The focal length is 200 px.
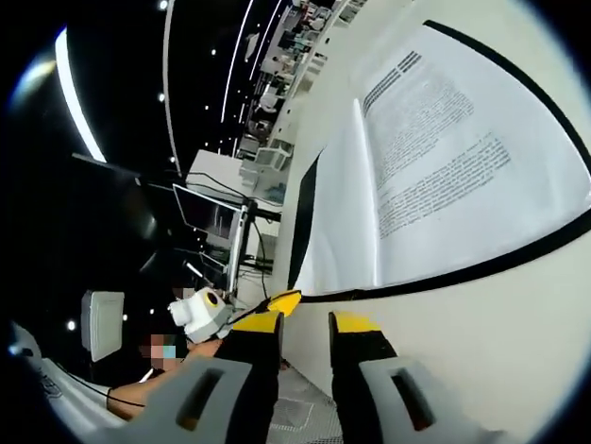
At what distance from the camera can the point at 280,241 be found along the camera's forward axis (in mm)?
601

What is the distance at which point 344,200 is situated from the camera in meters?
0.27

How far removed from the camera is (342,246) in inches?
9.52

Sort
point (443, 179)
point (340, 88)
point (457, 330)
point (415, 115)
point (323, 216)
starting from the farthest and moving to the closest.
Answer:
point (340, 88)
point (323, 216)
point (415, 115)
point (443, 179)
point (457, 330)

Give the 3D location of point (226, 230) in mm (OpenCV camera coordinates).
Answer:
(-279, 35, 768)

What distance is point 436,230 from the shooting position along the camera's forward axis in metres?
0.11

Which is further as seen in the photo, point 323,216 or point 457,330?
point 323,216

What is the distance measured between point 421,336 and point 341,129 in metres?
0.35

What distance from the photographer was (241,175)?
3938 mm

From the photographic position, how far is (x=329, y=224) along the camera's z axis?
296 millimetres

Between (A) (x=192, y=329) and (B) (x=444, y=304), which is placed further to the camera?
(A) (x=192, y=329)

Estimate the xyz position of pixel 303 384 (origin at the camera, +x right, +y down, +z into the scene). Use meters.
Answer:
(0.010, 0.250, 0.233)

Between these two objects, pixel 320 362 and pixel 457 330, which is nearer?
pixel 457 330

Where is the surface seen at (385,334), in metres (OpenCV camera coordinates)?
(0.077, 0.097, 0.138)

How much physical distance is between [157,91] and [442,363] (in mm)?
3529

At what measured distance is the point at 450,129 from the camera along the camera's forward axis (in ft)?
0.35

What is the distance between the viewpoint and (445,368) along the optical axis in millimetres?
73

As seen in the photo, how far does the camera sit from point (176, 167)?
365.9 cm

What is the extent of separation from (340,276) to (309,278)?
103 millimetres

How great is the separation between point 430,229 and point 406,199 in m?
0.04

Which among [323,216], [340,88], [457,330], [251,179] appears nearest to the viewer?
[457,330]

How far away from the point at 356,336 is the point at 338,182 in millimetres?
254

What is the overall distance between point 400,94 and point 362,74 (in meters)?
0.22
